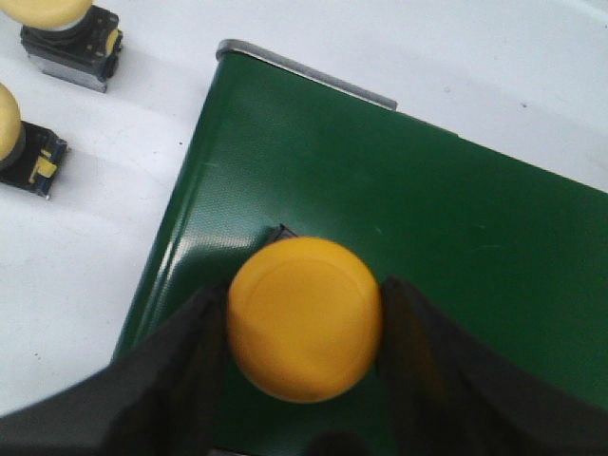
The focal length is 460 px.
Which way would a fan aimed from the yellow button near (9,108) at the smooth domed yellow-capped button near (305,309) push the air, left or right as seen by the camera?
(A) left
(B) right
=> B
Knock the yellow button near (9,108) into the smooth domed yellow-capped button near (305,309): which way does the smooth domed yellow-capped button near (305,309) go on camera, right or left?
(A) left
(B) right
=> B
